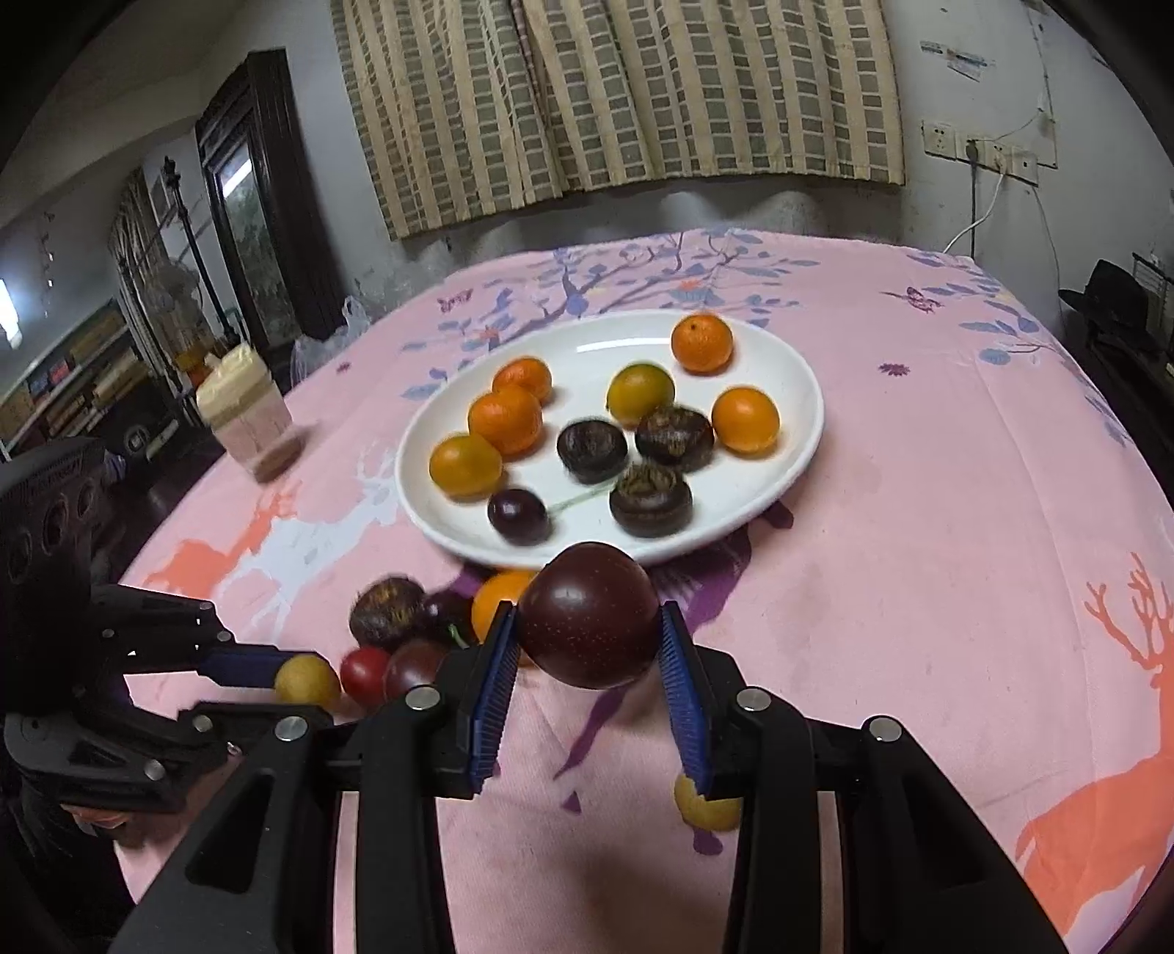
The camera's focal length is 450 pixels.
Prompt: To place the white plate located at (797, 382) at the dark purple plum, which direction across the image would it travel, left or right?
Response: left

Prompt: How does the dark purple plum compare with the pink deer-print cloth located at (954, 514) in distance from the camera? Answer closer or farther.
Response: closer

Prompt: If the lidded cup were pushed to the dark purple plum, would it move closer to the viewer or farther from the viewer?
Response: closer

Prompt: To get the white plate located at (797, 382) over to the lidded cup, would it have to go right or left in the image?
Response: left

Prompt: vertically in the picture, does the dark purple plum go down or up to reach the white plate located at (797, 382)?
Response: up

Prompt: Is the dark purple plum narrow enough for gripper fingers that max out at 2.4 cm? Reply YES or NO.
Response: NO

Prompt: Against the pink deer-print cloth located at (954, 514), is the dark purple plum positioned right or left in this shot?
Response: left

